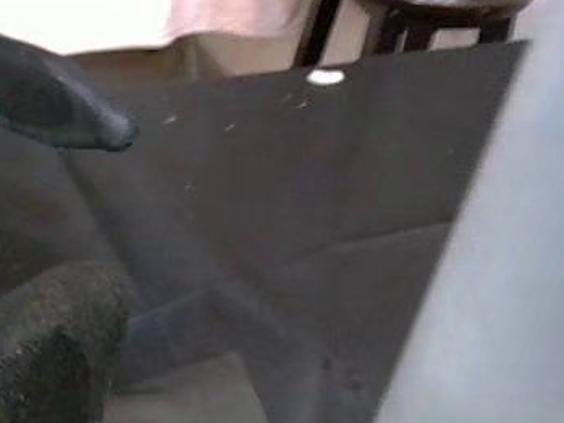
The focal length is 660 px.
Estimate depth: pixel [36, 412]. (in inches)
2.7

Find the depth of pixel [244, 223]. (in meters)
0.310

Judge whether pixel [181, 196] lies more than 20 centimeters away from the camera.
Yes.

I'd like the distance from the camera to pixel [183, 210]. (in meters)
0.311

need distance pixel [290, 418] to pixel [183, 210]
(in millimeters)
123

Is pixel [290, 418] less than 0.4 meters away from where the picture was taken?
Yes.

